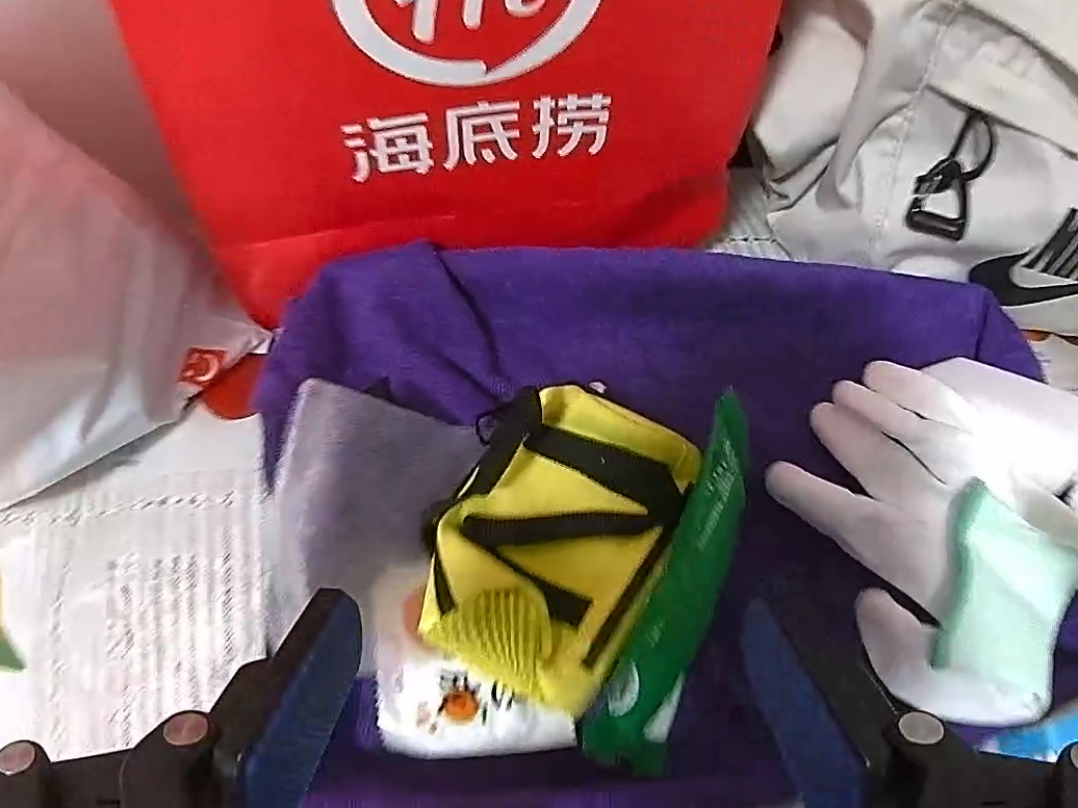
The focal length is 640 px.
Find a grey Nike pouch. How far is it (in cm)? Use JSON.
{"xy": [941, 126], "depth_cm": 21.7}
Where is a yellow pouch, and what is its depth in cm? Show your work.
Position in the image: (554, 539)
Opposite edges: (457, 493), (649, 589)
Size in the image = √((649 − 457)² + (589 − 493)²) = 215 px
Actual size ≈ 6.8 cm
Distance from the camera = focal length × actual size ÷ size in the image = 640 × 6.8 ÷ 215 = 20.2 cm
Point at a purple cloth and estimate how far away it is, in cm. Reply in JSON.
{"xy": [450, 333], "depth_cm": 24.8}
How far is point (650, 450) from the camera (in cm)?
21.3
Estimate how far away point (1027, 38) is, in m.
0.173
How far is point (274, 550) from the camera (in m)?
0.168
